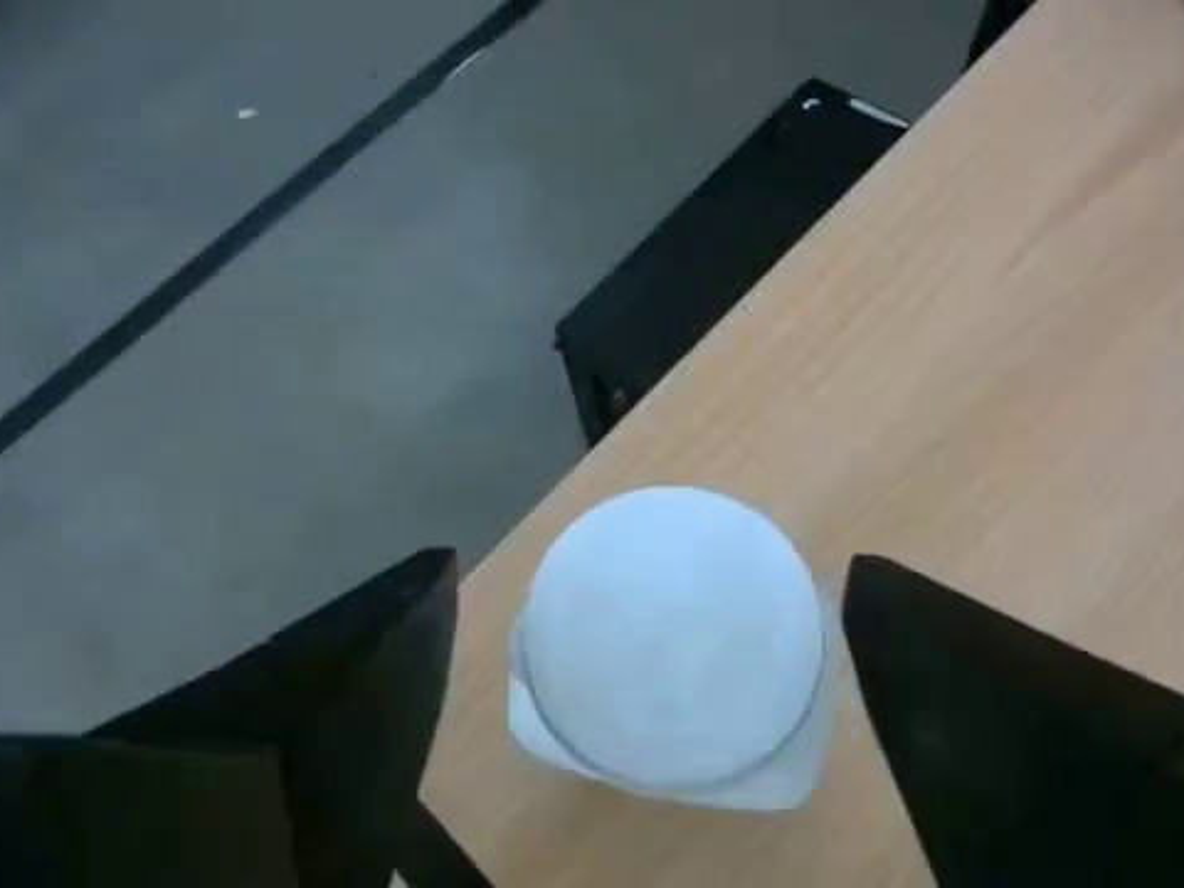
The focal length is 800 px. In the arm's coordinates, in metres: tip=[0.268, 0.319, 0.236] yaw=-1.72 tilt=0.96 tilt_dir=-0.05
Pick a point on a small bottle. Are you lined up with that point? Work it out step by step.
Small bottle: pixel (620, 677)
Going straight down, the gripper lands at: (655, 592)
Gap right in the picture ≈ -0.006 m
Gap up in the picture ≈ -0.009 m
Picture right, in the arm's axes = (cos(yaw), sin(yaw)) = (cos(-1.72), sin(-1.72)) = (-0.149, -0.989)
Picture up, in the arm's axes = (-sin(yaw), cos(yaw)) = (0.989, -0.149)
Move = gap right × picture right + gap up × picture up = -0.006 × (-0.149, -0.989) + (-0.009) × (0.989, -0.149) = (-0.008, 0.007) m
New position = tip + move = (0.268, 0.319) + (-0.008, 0.007) = (0.260, 0.326) m
Distance to move = √((-0.008)² + 0.007²) = 0.011 m
Lined up (within 0.02 m)? 0.011 < 0.02, so yes
